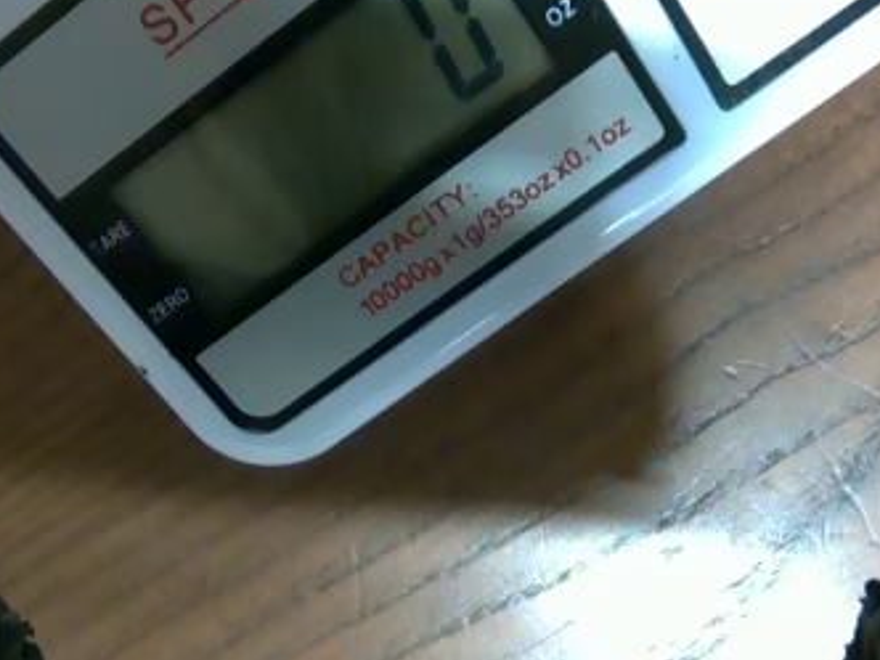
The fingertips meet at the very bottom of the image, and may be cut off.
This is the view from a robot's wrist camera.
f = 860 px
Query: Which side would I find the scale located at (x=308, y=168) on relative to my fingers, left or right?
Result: left
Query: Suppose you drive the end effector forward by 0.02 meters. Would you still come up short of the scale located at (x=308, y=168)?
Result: yes
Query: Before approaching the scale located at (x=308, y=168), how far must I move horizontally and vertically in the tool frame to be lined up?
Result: 0.016 meters to the left / 0.047 meters up
